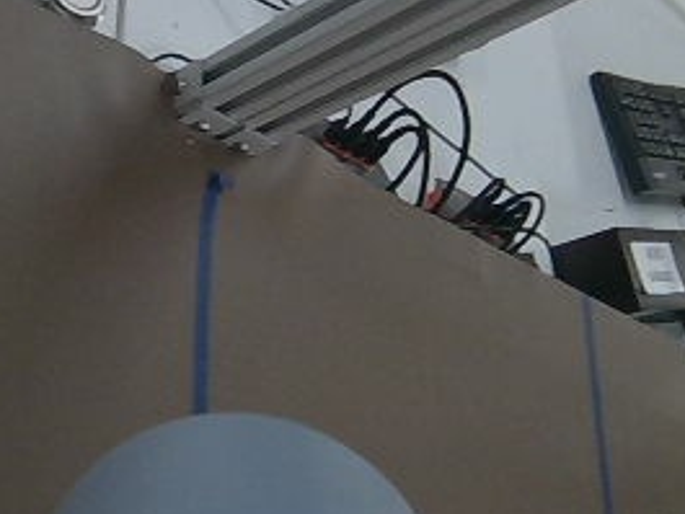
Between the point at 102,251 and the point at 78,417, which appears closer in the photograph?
the point at 78,417

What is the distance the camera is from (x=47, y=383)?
567mm

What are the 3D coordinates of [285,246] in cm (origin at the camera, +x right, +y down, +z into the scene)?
(-3.5, -0.6, 74.9)

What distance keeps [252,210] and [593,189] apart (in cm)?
65.9

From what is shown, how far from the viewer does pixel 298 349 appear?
73.0 cm

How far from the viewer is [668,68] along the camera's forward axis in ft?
5.220

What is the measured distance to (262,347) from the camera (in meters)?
0.704

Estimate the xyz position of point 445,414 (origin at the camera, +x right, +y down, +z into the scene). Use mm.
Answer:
(68, 107, 840)

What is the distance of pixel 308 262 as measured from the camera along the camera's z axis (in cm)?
76.2

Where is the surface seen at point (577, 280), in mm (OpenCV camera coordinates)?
(214, 21, 1157)

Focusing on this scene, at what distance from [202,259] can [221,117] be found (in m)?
0.082

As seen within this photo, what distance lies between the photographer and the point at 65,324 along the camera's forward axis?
1.923 ft

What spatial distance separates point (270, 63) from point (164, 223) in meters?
0.113

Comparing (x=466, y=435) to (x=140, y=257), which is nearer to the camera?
(x=140, y=257)

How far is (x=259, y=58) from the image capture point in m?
0.620

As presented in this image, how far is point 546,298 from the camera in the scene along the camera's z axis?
3.310 ft

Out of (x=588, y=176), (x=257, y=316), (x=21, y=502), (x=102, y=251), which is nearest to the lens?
(x=21, y=502)

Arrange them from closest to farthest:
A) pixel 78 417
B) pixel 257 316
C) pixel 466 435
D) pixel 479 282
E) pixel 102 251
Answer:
pixel 78 417, pixel 102 251, pixel 257 316, pixel 466 435, pixel 479 282

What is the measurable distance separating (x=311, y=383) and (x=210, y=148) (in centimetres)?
15.4

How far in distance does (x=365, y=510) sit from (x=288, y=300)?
54.8cm

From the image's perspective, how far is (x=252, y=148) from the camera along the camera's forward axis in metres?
0.728

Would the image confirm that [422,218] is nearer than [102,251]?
No

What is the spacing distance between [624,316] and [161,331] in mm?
579
